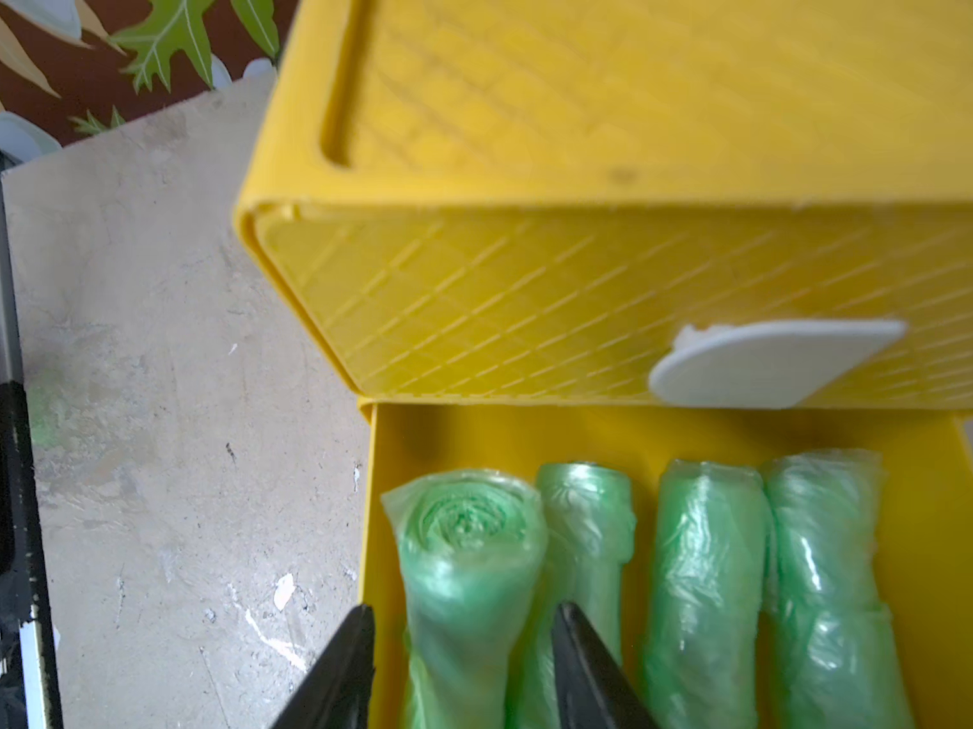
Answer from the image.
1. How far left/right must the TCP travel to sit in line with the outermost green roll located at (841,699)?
right by 11.7 centimetres
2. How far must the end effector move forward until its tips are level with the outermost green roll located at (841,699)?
1.6 centimetres
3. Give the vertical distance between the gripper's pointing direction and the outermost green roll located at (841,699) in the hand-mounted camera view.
down by 5.3 centimetres
